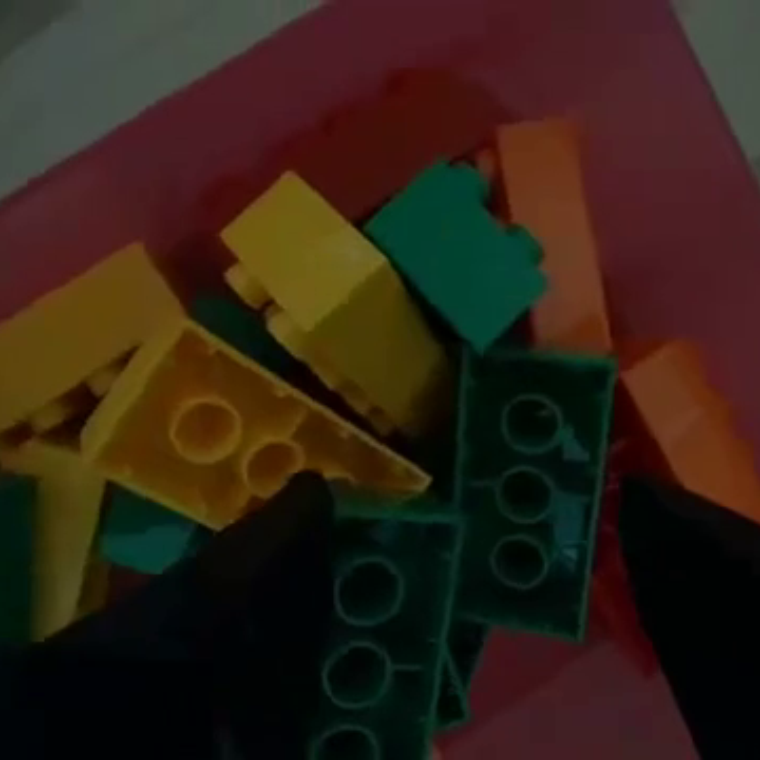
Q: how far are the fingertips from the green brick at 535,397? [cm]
around 3.6 cm
